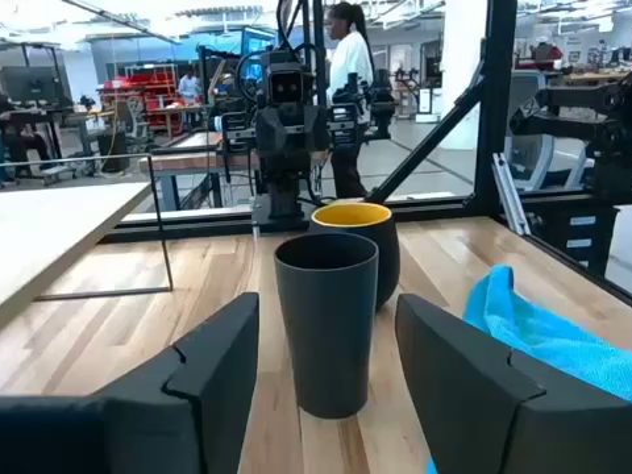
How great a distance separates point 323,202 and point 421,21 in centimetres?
418.4

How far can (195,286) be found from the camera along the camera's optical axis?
1.859ft

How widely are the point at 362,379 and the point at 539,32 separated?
16.118 ft

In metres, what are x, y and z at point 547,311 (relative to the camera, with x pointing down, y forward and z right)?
(0.076, 0.441, 0.234)

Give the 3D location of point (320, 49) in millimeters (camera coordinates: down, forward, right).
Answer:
(-283, 645, 6)

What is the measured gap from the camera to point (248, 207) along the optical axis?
0.86 meters

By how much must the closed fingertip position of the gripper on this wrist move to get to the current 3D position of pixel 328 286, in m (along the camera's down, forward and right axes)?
(0.013, 0.172, 0.003)

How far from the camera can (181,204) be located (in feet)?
6.50

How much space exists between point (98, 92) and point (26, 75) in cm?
70.7

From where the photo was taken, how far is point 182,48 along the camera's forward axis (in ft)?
15.21

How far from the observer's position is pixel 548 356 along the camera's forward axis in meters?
0.35

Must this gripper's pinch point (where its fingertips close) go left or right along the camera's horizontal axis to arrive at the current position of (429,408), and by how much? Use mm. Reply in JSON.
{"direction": "right", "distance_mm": 18}

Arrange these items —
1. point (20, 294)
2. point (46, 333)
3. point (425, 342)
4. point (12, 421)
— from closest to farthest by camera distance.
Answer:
1. point (12, 421)
2. point (425, 342)
3. point (20, 294)
4. point (46, 333)

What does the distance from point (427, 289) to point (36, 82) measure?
17.422 feet

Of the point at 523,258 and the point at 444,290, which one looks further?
the point at 523,258

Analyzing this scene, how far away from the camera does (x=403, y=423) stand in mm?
327

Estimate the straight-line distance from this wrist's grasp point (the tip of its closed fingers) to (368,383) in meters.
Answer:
0.25

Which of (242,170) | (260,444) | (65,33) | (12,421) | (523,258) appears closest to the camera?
(12,421)

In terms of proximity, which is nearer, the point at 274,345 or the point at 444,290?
the point at 274,345

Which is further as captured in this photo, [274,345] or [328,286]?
[274,345]

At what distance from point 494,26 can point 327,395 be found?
61.6cm

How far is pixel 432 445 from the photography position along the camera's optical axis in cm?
8.6

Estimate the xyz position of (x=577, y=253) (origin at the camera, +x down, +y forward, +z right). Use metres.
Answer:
(0.030, 0.798, 0.478)

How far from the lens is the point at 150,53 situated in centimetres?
462.9

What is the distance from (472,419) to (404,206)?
2.417 feet

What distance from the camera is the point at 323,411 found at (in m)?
0.33

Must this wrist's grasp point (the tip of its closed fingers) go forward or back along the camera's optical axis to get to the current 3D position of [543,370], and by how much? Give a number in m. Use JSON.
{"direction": "back", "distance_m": 0.042}
